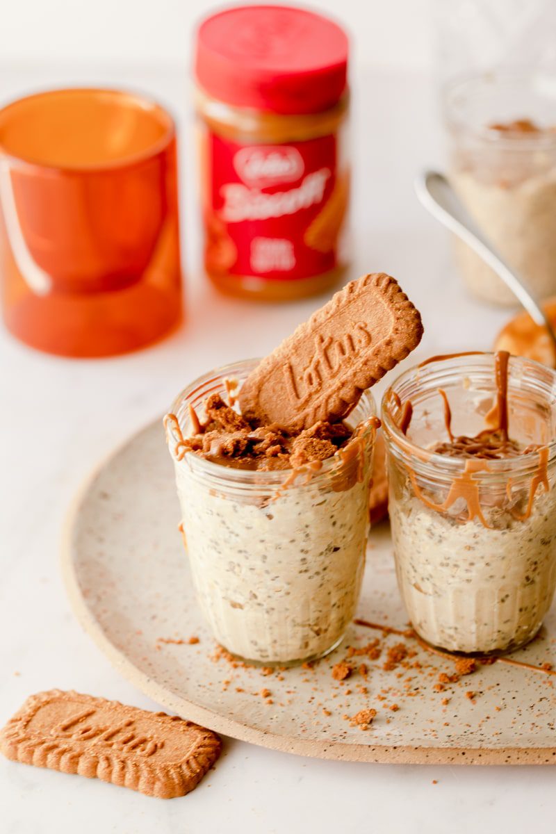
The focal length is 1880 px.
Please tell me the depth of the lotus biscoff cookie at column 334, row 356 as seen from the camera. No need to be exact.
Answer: 0.54 m
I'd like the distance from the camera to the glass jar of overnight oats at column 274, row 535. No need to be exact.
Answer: 0.54 m
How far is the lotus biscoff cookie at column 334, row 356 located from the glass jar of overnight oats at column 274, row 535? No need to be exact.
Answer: 0.05 m
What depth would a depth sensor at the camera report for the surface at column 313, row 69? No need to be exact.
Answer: 0.70 m
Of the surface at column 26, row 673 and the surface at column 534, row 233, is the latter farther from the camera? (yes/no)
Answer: Yes
